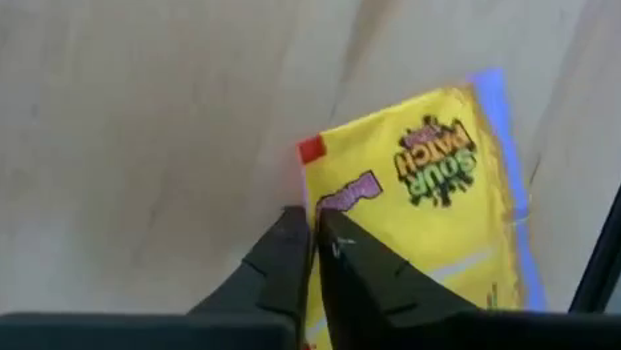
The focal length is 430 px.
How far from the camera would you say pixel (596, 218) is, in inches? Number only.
6.8
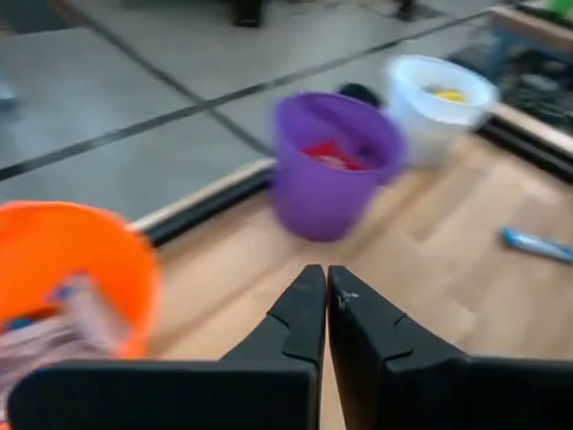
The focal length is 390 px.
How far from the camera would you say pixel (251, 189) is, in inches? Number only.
18.4
